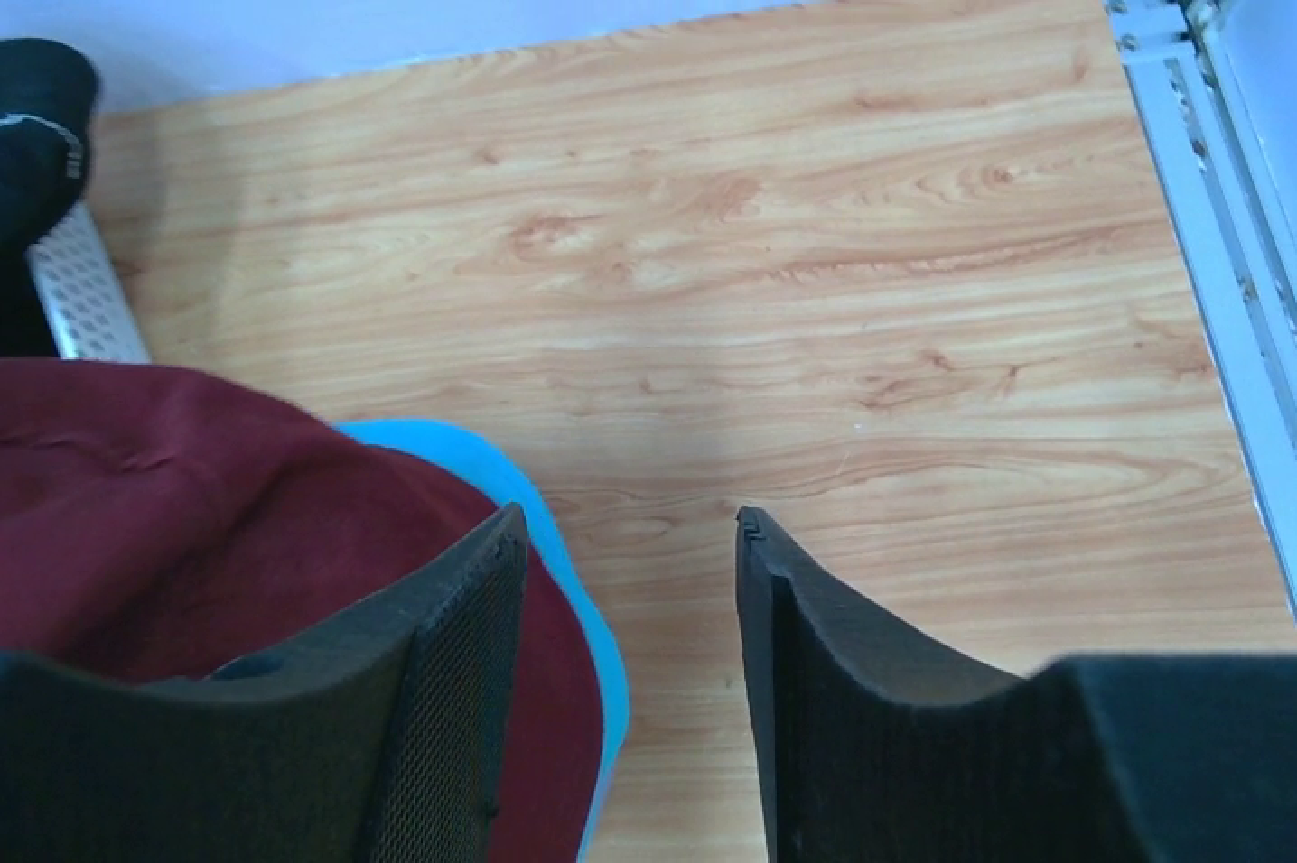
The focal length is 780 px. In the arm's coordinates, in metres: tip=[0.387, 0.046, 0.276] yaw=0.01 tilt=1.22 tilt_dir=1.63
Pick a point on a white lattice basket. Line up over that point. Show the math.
White lattice basket: at (89, 316)
Spot straight below the gripper: (721, 641)
Error right in the picture ≈ -0.353 m
Error up in the picture ≈ 0.177 m
Picture right, in the arm's axes = (cos(yaw), sin(yaw)) = (cos(0.01), sin(0.01)) = (1.000, 0.010)
Picture up, in the arm's axes = (-sin(yaw), cos(yaw)) = (-0.010, 1.000)
Move = error right × picture right + error up × picture up = -0.353 × (1.000, 0.010) + 0.177 × (-0.010, 1.000) = (-0.355, 0.173) m
Target = tip + move = (0.387, 0.046) + (-0.355, 0.173) = (0.032, 0.219) m
Distance to move = √((-0.355)² + 0.173²) = 0.395 m
Lined up before the move (within 0.02 m)? 0.395 ≥ 0.02, so no
